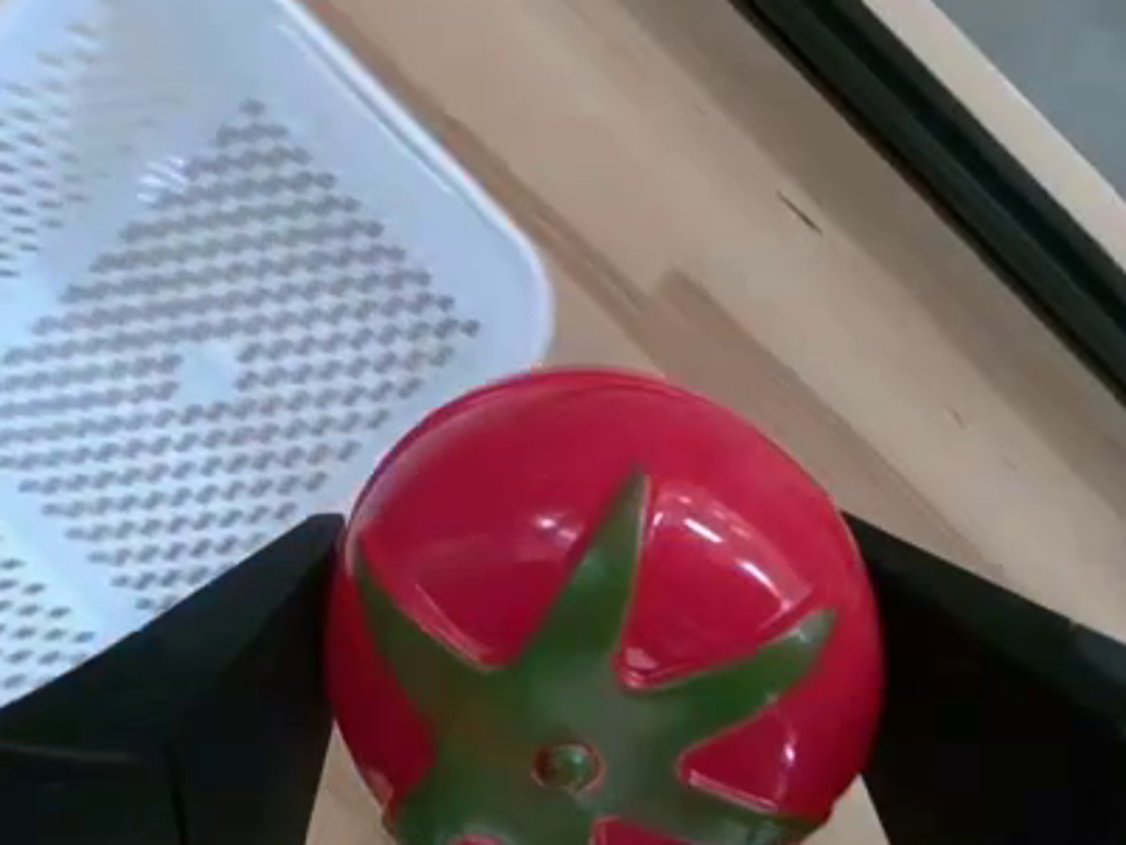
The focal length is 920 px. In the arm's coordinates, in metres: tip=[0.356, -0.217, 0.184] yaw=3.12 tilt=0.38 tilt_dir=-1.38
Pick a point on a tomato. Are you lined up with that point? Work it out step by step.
Tomato: pixel (602, 661)
Going straight down, the gripper lands at: (591, 554)
Error right in the image ≈ 0.000 m
Error up in the image ≈ -0.004 m
Image right, in the arm's axes = (cos(yaw), sin(yaw)) = (cos(3.12), sin(3.12)) = (-1.000, 0.022)
Image up, in the arm's axes = (-sin(yaw), cos(yaw)) = (-0.022, -1.000)
Move = error right × image right + error up × image up = 0.000 × (-1.000, 0.022) + (-0.004) × (-0.022, -1.000) = (0.000, 0.004) m
Target = tip + move = (0.356, -0.217) + (0.000, 0.004) = (0.356, -0.213) m
Distance to move = √(0.000² + 0.004²) = 0.004 m
Lined up (within 0.02 m)? 0.004 < 0.02, so yes
